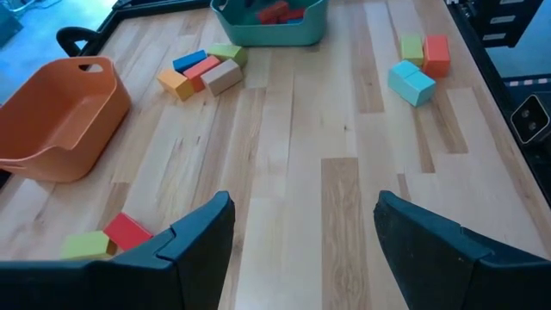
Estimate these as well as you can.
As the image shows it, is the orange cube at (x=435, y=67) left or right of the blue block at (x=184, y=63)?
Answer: right
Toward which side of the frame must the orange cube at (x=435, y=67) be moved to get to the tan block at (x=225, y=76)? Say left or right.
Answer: left
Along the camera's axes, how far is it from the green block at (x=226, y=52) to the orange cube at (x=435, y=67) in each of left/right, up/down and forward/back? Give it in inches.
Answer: right: 12.6, down: 2.2, back: 3.4
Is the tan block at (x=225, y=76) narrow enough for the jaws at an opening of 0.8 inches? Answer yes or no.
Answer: no
